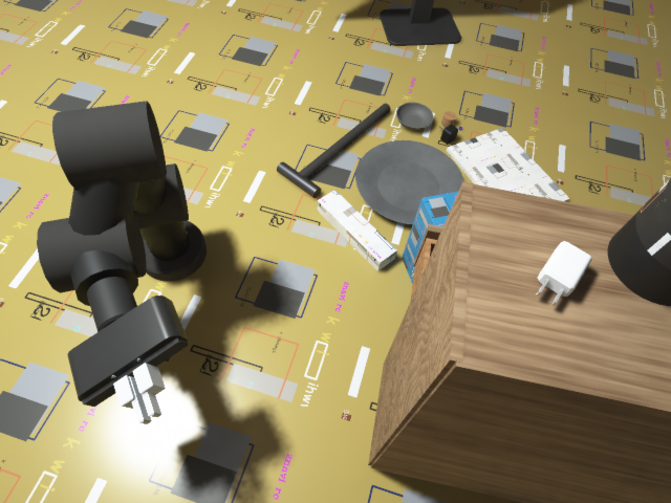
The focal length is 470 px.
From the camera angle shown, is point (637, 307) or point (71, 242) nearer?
point (637, 307)

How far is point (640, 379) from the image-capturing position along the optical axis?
13.34 inches

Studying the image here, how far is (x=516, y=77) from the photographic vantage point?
130.6 centimetres

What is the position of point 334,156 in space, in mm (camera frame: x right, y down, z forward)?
(-1, -219, 1094)

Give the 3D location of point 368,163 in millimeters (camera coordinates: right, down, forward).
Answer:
(75, -200, 1080)

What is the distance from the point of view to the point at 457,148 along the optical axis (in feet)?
3.713

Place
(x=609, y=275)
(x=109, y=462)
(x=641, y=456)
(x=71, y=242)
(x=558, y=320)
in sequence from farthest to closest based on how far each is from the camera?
(x=109, y=462) > (x=71, y=242) > (x=641, y=456) > (x=609, y=275) > (x=558, y=320)

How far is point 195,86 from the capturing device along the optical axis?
3.964 feet

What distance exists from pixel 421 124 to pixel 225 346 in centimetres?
71.7

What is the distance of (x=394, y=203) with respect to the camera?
1.038 m

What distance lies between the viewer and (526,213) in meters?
0.414

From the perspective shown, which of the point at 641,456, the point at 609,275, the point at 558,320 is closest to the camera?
the point at 558,320

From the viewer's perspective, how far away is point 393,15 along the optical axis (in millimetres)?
1412

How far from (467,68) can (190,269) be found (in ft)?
3.067

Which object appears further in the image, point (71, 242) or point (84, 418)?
point (84, 418)

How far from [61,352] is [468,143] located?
0.964 metres

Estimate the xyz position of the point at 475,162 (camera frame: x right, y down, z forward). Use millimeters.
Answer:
(328, -207, 1110)

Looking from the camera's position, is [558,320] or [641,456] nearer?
[558,320]

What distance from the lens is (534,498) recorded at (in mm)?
693

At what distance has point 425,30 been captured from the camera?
4.526 ft

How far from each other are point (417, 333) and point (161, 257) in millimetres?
558

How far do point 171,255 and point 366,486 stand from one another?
52.4 cm

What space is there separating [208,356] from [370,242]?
373 mm
